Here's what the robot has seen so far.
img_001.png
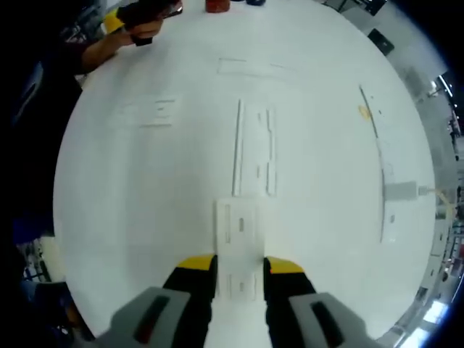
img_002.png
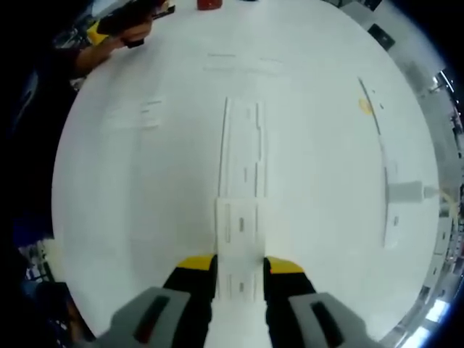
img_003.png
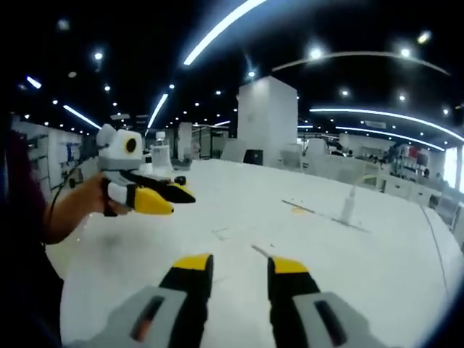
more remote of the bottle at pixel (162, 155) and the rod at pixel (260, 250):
the bottle
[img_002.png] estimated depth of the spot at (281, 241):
5in
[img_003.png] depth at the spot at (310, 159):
46in
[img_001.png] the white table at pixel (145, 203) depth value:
5in
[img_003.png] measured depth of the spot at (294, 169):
101in
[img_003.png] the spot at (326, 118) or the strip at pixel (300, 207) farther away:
the spot at (326, 118)
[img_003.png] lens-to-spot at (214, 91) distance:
146in
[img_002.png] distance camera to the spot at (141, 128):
5in
